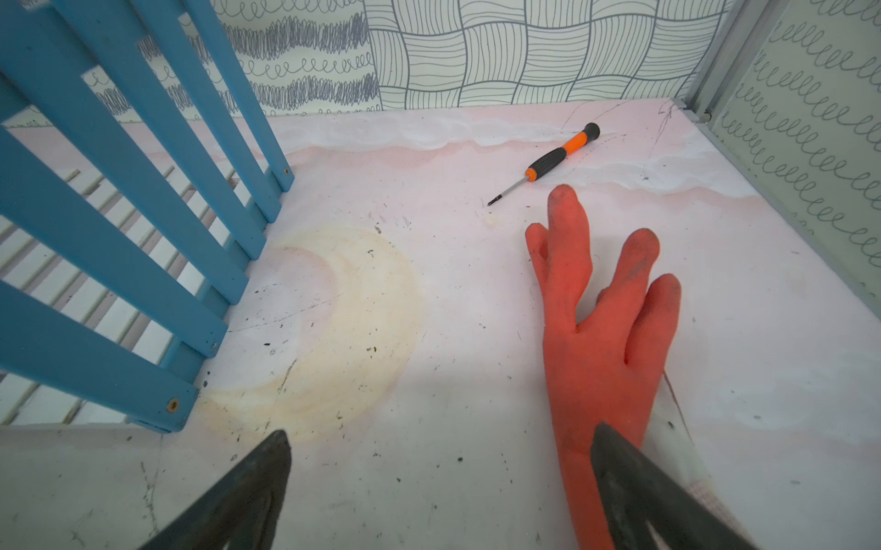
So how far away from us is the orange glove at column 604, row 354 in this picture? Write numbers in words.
Fifteen centimetres

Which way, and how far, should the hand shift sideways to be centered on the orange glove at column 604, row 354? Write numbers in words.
Right: eight centimetres

